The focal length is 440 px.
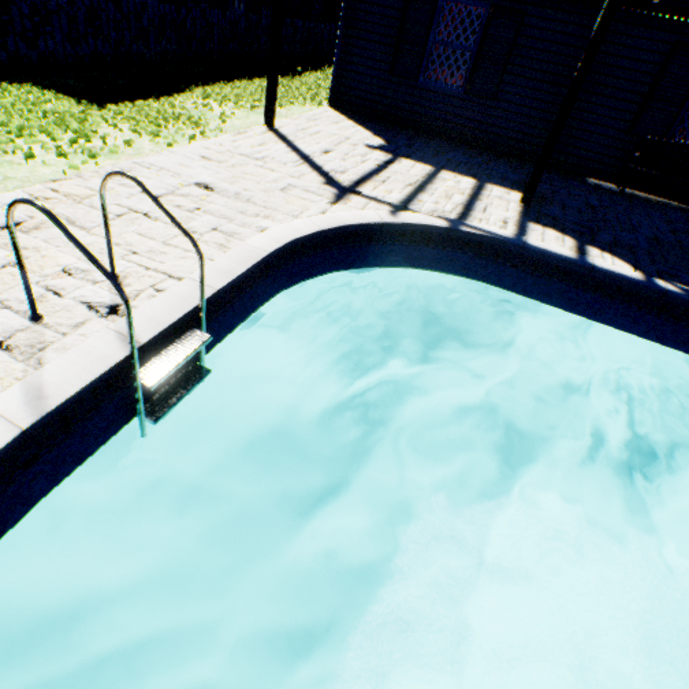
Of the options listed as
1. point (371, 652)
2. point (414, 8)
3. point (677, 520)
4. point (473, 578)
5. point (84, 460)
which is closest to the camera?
point (84, 460)

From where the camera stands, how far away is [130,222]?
424 centimetres

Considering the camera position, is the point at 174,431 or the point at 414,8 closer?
the point at 174,431

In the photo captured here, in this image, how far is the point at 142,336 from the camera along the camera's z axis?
2989mm

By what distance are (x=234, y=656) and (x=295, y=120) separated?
8.59 m

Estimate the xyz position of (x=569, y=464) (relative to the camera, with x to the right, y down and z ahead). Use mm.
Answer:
(3130, 1640, 6326)

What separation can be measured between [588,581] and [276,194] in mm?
5733

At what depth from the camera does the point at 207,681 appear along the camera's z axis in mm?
3771

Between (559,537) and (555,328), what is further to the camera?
(555,328)

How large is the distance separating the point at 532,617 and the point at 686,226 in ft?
22.9

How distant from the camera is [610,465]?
254 inches

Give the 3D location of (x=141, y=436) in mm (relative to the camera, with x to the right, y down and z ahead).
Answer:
(-1483, 660, 3216)

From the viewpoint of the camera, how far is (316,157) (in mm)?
6921

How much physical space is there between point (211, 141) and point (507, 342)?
18.0 feet

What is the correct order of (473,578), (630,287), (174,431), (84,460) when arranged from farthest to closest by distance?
(630,287)
(473,578)
(174,431)
(84,460)

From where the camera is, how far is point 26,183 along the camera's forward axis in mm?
4575

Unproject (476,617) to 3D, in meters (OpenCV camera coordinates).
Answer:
(1.29, 2.66, 4.56)

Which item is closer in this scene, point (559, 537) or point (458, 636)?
point (458, 636)

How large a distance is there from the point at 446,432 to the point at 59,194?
219 inches

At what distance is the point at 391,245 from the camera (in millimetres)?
5664

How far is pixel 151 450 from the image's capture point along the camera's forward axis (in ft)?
11.0

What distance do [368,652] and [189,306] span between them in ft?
11.3

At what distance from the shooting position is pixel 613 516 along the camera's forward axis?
5.80 meters
